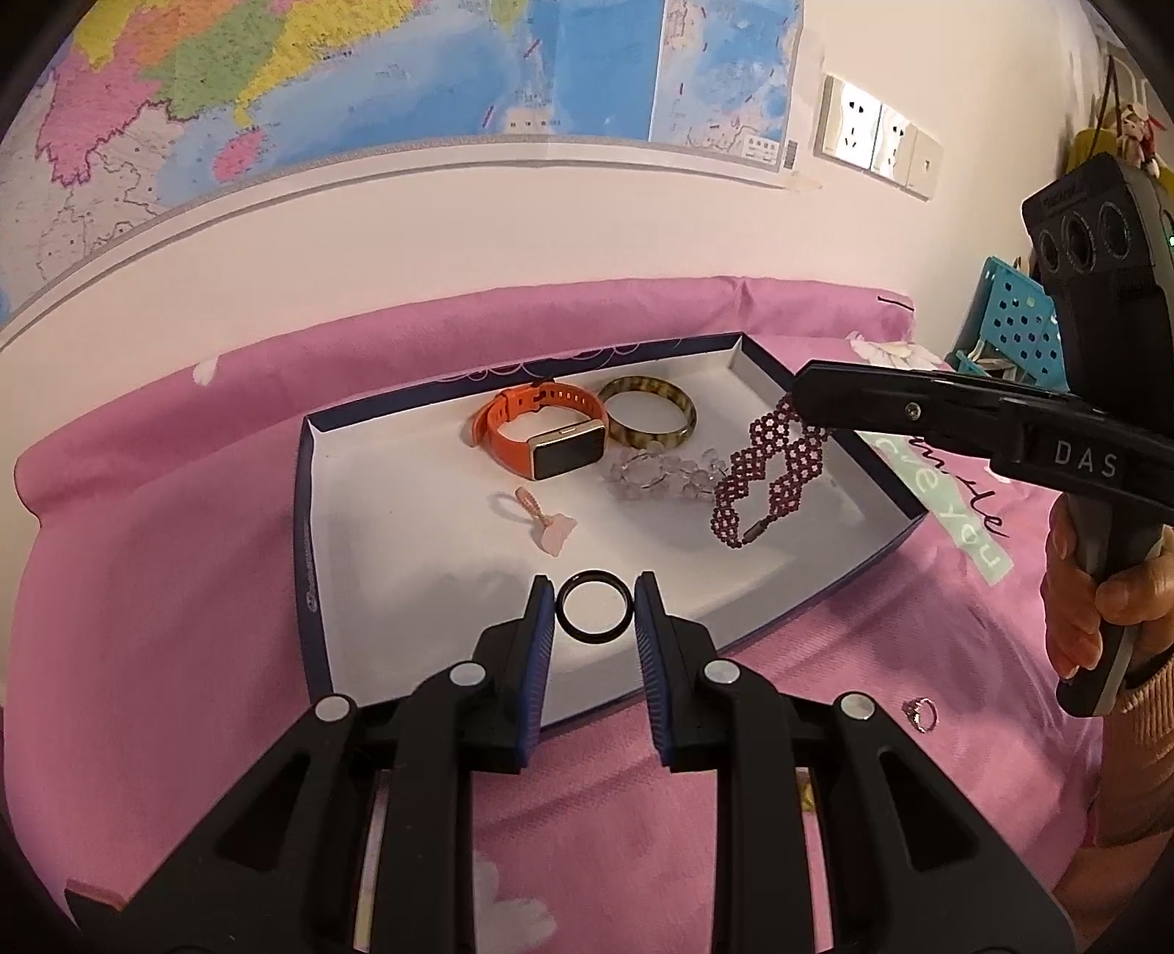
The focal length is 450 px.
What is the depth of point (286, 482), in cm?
20.3
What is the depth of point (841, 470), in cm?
25.2
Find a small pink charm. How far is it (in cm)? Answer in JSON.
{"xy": [556, 528], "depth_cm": 20.7}
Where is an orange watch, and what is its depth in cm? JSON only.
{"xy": [569, 448], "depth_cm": 22.4}
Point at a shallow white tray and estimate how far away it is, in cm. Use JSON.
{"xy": [417, 551], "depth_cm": 19.2}
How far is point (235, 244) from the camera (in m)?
0.191
